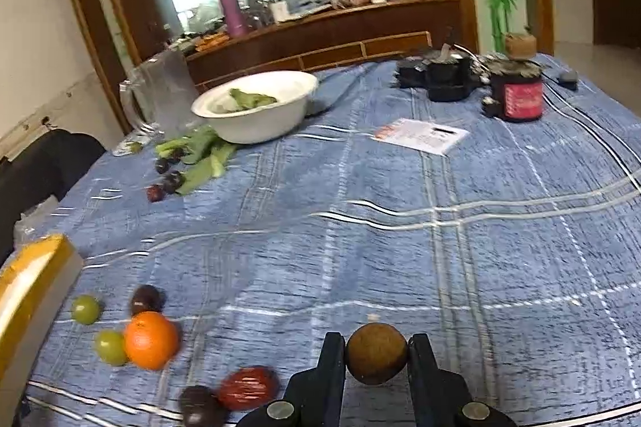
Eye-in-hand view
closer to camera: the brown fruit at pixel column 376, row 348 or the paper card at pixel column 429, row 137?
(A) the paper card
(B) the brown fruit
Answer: B
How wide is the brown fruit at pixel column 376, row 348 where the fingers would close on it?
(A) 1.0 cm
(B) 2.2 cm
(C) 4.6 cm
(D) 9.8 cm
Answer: B
